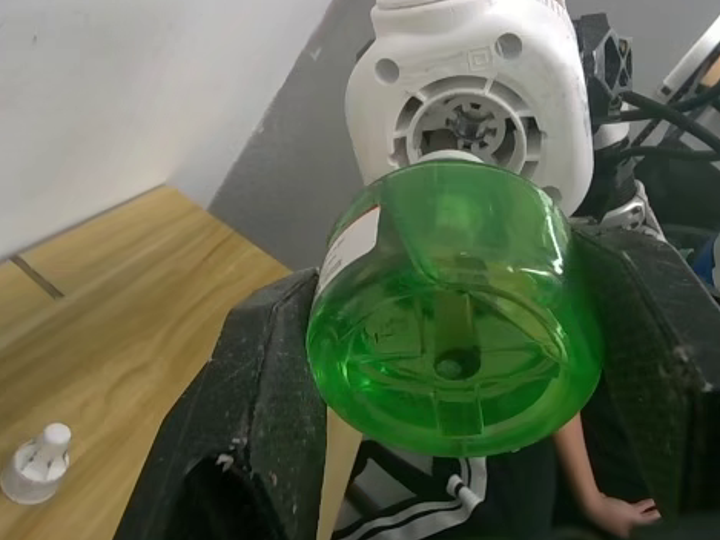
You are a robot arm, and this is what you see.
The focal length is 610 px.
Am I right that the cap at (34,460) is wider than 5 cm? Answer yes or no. no
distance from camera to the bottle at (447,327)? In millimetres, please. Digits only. 86
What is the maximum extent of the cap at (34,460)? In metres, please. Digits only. 0.041
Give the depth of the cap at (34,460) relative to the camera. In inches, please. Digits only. 10.9
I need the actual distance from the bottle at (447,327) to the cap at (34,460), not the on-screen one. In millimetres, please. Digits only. 278
